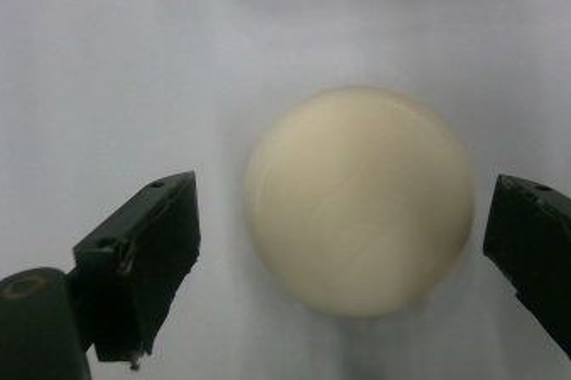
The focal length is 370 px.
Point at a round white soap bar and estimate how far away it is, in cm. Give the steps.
Location: (358, 183)
Opposite edges: (278, 281), (439, 120)
Apparent size = √((439 − 278)² + (281 − 120)²) = 228 px
True size ≈ 6.0 cm
Distance from the camera = focal length × true size ÷ apparent size = 370 × 6.0 ÷ 228 = 9.7 cm
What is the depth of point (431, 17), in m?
0.13
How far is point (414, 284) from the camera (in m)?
0.10
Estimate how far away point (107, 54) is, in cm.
13.1
